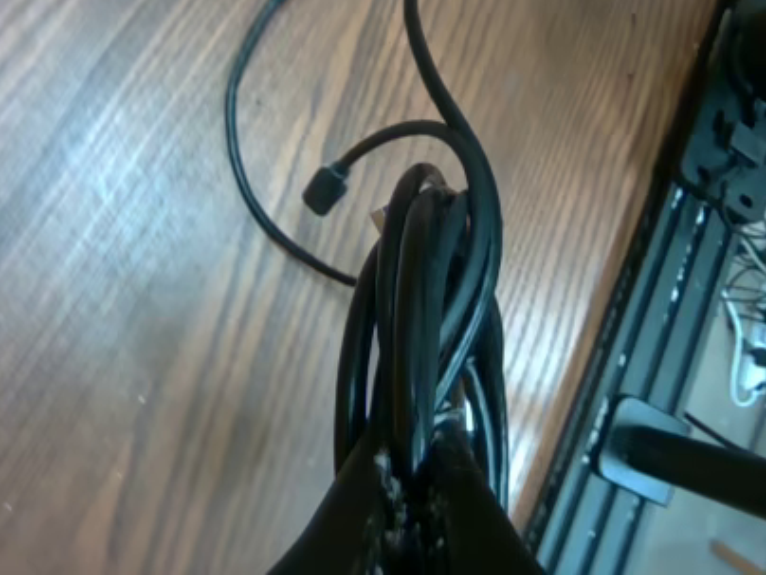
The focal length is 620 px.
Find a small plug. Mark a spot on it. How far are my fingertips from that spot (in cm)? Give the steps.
Where the fingertips would meet: at (416, 452), depth ≈ 9.5 cm
Small plug: at (327, 186), depth ≈ 31.3 cm
Forward = object depth − fingertip depth = 31.3 − 9.5 = 21.8 cm
Right of the fingertips ≈ -4.8 cm
Down from the fingertips ≈ -5.8 cm
Total distance = √(forward² + right² + down²) = √(21.8² + (-4.8)² + (-5.8)²) = 23.1 cm
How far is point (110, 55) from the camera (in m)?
0.284
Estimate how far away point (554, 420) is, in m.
0.344
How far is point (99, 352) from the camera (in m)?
0.271
